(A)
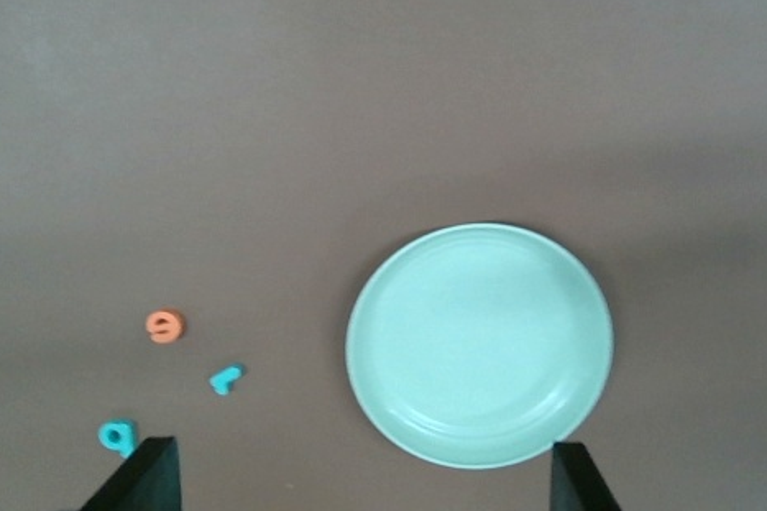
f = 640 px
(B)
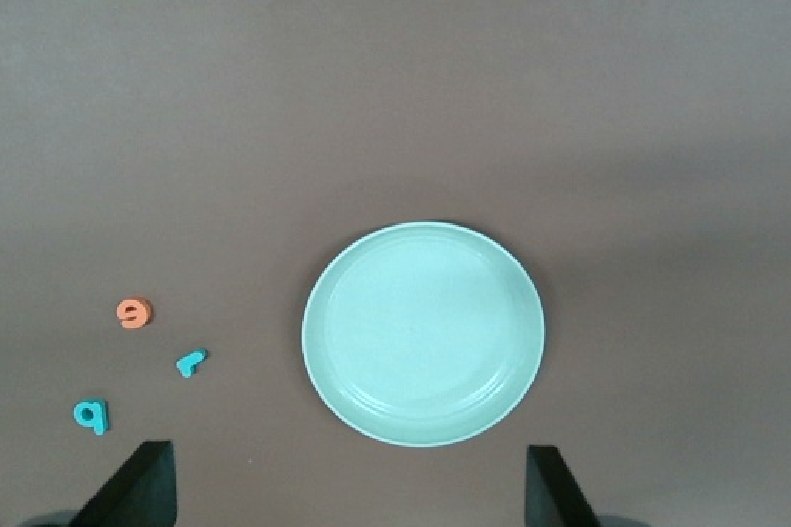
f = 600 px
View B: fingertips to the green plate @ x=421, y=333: 34.7 cm
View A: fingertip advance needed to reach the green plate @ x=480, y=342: 32.8 cm
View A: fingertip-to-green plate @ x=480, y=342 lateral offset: 6.7 cm right
